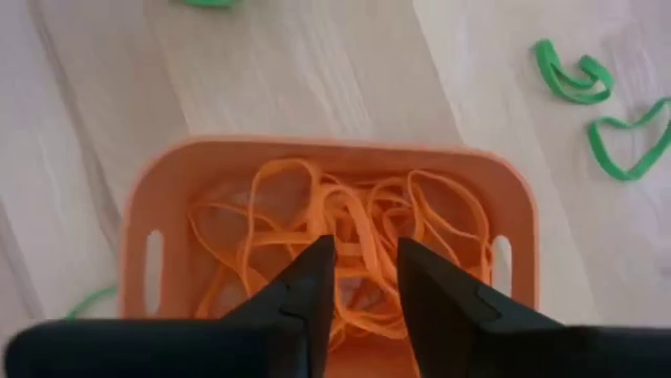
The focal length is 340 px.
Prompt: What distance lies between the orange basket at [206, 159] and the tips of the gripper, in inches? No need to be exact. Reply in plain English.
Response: Looks like 3 inches.

